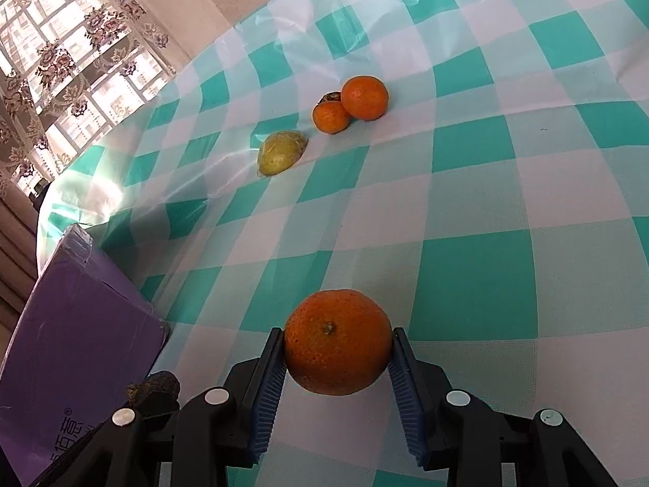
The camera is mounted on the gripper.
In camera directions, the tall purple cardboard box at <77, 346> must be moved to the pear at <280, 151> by 13.8cm right, 17.3cm up and 13.1cm forward.
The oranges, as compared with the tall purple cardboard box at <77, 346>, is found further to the right in the image.
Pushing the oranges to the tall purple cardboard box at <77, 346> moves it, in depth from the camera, closer
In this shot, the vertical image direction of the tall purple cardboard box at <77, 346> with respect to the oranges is down.
